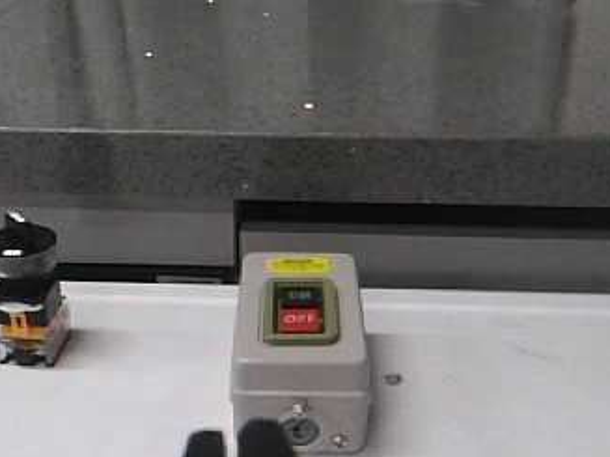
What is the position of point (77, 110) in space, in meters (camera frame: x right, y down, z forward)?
(-0.131, -0.068, 0.520)

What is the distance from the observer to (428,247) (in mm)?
530

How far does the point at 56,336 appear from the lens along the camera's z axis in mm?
457

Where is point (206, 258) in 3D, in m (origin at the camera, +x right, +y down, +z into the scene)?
(-0.059, 0.018, 0.542)

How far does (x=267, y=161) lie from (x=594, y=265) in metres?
0.194

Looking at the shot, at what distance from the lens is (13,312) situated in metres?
0.438

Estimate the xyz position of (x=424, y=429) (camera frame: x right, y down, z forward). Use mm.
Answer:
(53, 91, 418)

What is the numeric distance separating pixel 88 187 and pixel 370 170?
0.508 feet

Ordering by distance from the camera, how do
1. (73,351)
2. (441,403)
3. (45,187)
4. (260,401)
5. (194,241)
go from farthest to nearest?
(194,241)
(45,187)
(73,351)
(441,403)
(260,401)

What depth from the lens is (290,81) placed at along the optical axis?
1.912 ft

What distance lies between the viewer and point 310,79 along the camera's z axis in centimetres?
58.8

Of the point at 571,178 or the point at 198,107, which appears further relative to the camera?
the point at 198,107

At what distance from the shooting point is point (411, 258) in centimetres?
53.4

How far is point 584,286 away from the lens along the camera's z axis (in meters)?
0.540

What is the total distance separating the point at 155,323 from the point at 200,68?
197mm

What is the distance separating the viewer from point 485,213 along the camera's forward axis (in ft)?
1.721

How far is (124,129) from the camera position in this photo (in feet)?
1.623

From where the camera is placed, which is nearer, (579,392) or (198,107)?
(579,392)

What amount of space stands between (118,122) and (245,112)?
73mm

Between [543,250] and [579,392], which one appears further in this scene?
[543,250]

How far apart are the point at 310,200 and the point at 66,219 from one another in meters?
0.144

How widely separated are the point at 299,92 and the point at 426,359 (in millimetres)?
186

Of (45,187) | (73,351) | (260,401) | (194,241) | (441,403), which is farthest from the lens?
(194,241)
